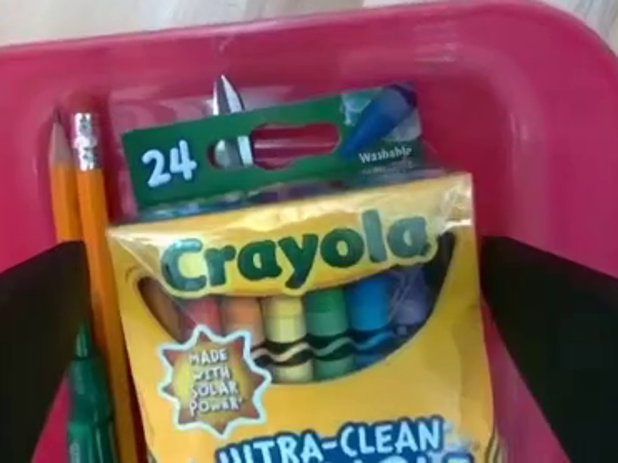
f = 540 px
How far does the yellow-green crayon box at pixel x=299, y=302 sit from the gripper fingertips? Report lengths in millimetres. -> 10 mm.
